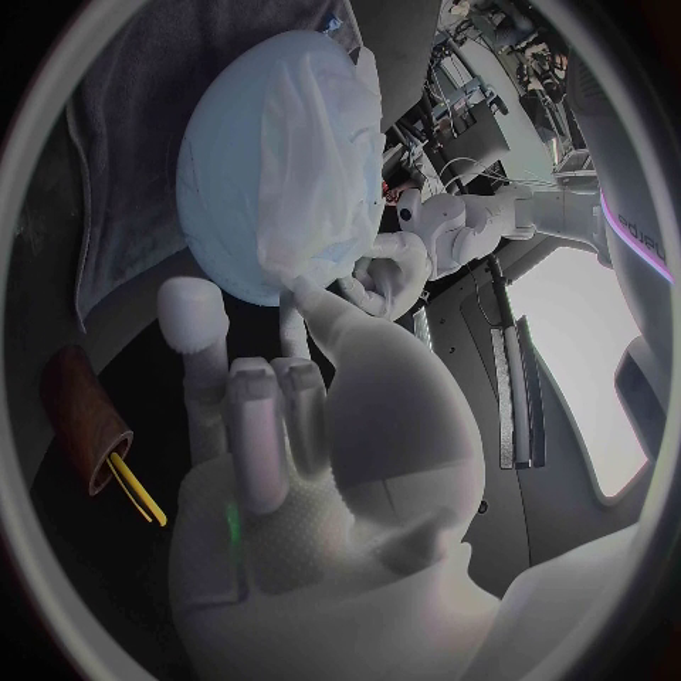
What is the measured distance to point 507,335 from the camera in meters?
0.477

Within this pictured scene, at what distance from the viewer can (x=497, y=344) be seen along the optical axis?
1.634 feet
